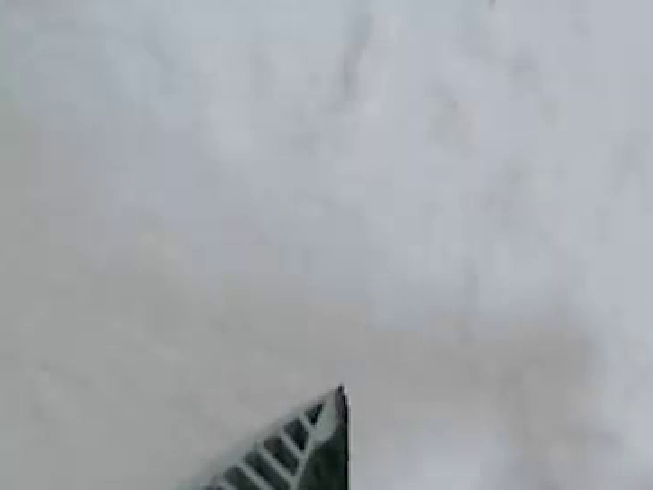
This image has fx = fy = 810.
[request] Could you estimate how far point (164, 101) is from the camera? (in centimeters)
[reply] Around 15.3 cm.
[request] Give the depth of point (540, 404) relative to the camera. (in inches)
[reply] Around 5.4 in.
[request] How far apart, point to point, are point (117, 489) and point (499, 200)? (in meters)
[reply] Around 0.088 m.
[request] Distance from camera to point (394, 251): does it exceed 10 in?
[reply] Nope.
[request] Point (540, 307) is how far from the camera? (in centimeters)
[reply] Around 13.8 cm.
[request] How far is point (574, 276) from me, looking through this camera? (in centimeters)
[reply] Around 13.7 cm.
